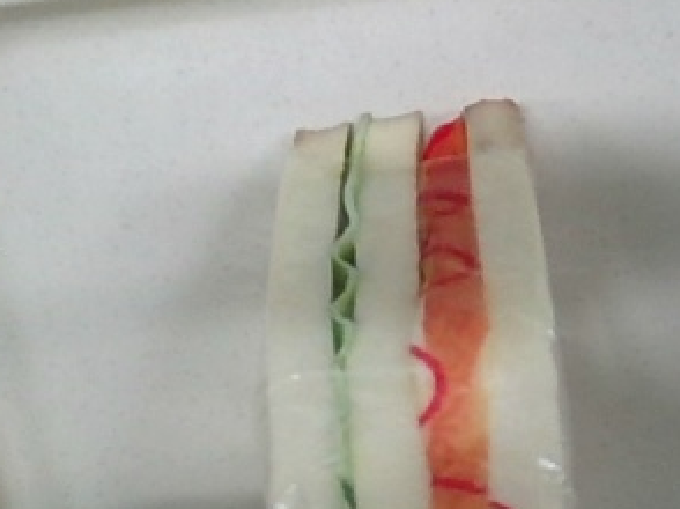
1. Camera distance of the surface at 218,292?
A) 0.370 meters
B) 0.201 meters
B)
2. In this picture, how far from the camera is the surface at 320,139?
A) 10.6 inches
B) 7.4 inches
B)
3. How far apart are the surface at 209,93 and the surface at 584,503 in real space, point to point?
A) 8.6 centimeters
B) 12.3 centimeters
B)
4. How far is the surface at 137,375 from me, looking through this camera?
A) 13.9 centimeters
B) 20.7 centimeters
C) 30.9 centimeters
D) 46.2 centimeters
B)
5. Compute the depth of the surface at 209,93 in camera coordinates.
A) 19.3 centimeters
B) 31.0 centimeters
A)
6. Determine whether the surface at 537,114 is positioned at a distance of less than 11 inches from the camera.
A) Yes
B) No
A)
